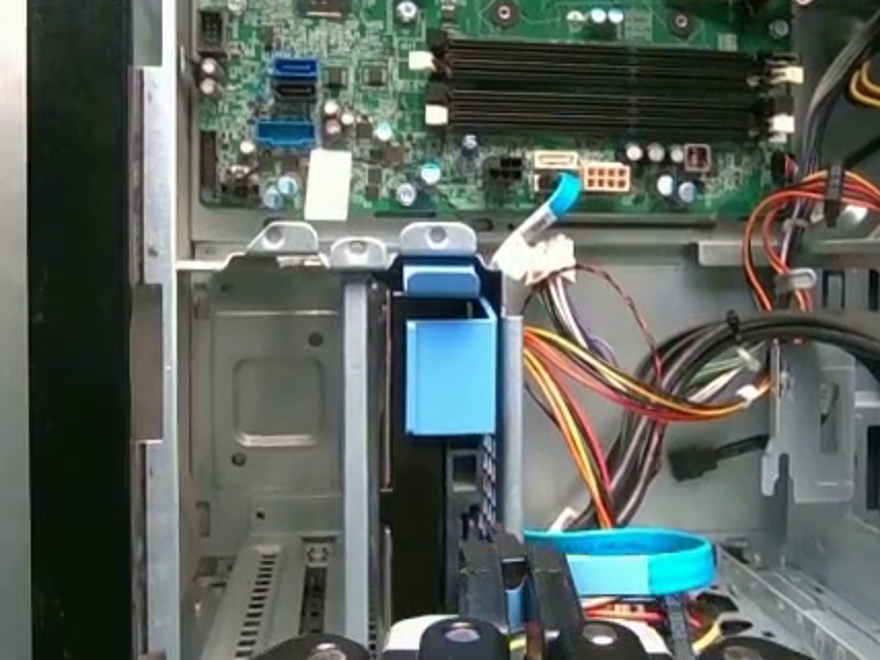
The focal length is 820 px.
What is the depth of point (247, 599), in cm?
27.5
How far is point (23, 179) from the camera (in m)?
0.327
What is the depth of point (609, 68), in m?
0.334
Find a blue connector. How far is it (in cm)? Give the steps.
Position in the image: (290, 134)
Opposite edges: (253, 134), (315, 134)
Apparent span = 315 - 253 = 62 px
Real span ~ 2.4 cm
Depth = focal length * real span / apparent span = 820 * 2.4 / 62 = 31.7 cm
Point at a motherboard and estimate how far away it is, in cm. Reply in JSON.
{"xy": [443, 9], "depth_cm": 32.8}
